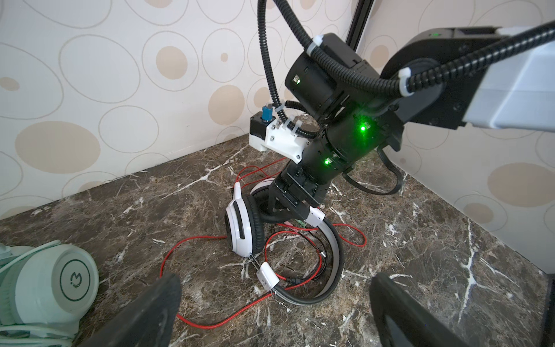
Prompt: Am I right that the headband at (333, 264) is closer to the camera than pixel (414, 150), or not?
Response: yes

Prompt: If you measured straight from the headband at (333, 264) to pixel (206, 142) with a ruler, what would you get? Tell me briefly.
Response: About 425 millimetres, straight-line.

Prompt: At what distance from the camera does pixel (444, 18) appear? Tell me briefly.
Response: About 457 millimetres from the camera.

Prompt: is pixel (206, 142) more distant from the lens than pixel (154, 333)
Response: yes

